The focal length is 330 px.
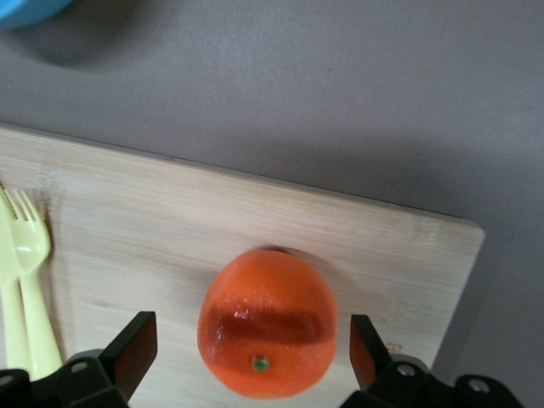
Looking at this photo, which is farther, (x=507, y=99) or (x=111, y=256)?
(x=111, y=256)

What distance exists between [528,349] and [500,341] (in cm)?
1.8

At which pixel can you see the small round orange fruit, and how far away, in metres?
[268,325], 0.153 metres

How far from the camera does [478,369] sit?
0.719 feet

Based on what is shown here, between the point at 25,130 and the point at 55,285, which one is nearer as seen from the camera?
the point at 25,130

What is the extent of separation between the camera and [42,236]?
20.9 cm

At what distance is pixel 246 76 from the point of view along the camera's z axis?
0.609ft

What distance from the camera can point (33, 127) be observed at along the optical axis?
8.23 inches

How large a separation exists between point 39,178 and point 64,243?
0.144 feet

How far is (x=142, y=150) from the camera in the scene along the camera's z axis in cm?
20.4

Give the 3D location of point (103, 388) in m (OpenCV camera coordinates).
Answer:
(-0.048, 0.050, 0.091)

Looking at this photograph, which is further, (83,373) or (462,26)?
(462,26)

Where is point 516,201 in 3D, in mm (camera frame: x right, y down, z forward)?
(139, -4, 187)

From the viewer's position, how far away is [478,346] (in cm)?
21.5

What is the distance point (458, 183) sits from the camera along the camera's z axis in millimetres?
188

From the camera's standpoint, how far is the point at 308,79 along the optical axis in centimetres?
18.2

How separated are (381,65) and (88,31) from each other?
167mm

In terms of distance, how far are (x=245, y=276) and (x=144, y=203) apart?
82 mm
